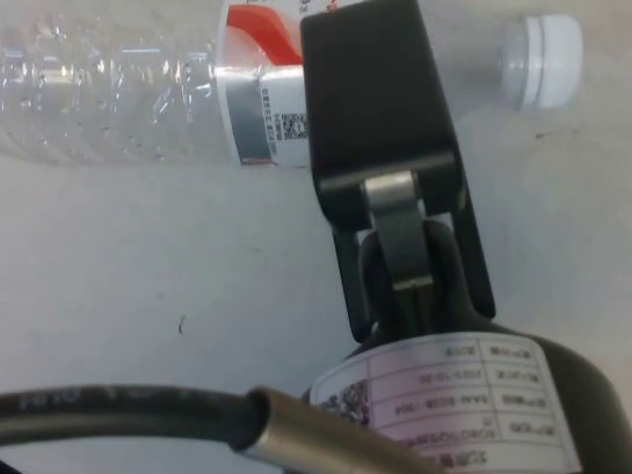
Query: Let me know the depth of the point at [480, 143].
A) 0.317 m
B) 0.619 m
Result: A
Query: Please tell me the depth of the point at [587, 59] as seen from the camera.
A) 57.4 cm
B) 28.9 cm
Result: B
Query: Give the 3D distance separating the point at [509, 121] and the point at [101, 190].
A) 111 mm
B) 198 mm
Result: B
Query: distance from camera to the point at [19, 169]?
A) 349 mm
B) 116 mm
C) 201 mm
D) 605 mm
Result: A
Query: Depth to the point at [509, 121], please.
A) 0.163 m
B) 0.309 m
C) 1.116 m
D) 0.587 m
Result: B
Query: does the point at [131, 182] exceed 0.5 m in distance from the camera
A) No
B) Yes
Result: A
